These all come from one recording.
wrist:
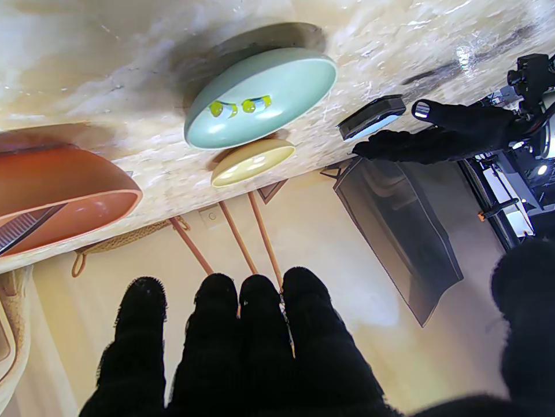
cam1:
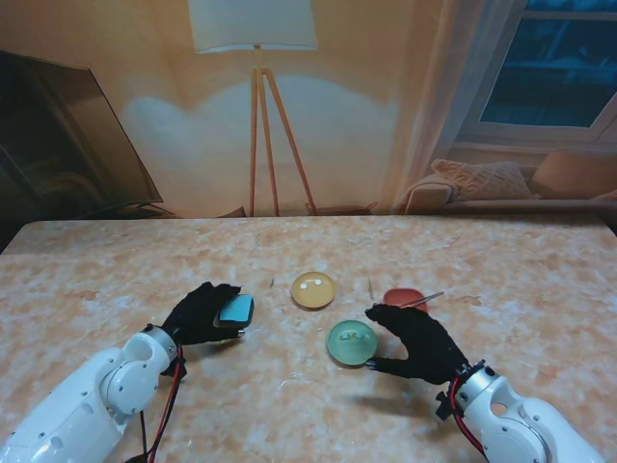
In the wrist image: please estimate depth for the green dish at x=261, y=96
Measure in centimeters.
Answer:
Along the camera's viewing axis, the green dish at x=261, y=96 is 21.1 cm out.
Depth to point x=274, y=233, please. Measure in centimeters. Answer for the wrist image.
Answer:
The distance from the camera to point x=274, y=233 comes out to 65.5 cm.
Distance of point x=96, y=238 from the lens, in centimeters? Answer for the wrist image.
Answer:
From the lens, point x=96, y=238 is about 45.8 cm away.
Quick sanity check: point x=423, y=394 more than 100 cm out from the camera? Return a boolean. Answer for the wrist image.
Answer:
false
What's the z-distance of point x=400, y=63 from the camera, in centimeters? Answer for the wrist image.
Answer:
The camera sees point x=400, y=63 at a depth of 28.0 cm.
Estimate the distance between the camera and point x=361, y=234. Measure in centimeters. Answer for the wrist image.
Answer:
The image puts point x=361, y=234 at a depth of 77.2 cm.
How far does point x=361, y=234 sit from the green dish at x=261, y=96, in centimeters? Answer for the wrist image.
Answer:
The actual distance between the green dish at x=261, y=96 and point x=361, y=234 is close to 61.7 cm.
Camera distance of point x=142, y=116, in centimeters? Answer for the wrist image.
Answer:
Looking through the camera, point x=142, y=116 is about 18.1 cm away.
